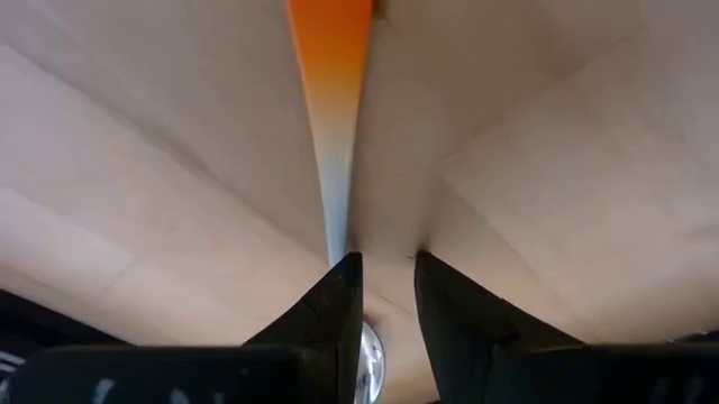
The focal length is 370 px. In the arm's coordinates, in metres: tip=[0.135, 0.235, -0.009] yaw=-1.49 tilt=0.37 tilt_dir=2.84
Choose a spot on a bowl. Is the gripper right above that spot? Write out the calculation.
Bowl: at (367, 358)
Spot straight below the gripper: (396, 269)
Gap right in the image ≈ -0.006 m
Gap up in the image ≈ -0.029 m
Image right, in the arm's axes = (cos(yaw), sin(yaw)) = (cos(-1.49), sin(-1.49)) = (0.081, -0.997)
Image up, in the arm's axes = (-sin(yaw), cos(yaw)) = (0.997, 0.081)
Move = gap right · image right + gap up · image up = -0.006 · (0.081, -0.997) + (-0.029) · (0.997, 0.081) = (-0.029, 0.004) m
Target = tip + move = (0.135, 0.235) + (-0.029, 0.004) = (0.106, 0.239) m
Length of the move = √((-0.029)² + 0.004²) = 0.029 m
Lined up (within 0.02 m)? 0.029 ≥ 0.02, so no
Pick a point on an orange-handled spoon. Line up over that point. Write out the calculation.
Orange-handled spoon: at (331, 135)
Spot straight below the gripper: (396, 269)
Gap right in the image ≈ -0.014 m
Gap up in the image ≈ 0.050 m
Image right, in the arm's axes = (cos(yaw), sin(yaw)) = (cos(-1.49), sin(-1.49)) = (0.081, -0.997)
Image up, in the arm's axes = (-sin(yaw), cos(yaw)) = (0.997, 0.081)
Move = gap right · image right + gap up · image up = -0.014 · (0.081, -0.997) + 0.050 · (0.997, 0.081) = (0.049, 0.018) m
Target = tip + move = (0.135, 0.235) + (0.049, 0.018) = (0.184, 0.253) m
Length of the move = √(0.049² + 0.018²) = 0.052 m
Lined up before the move (within 0.02 m)? 0.052 ≥ 0.02, so no
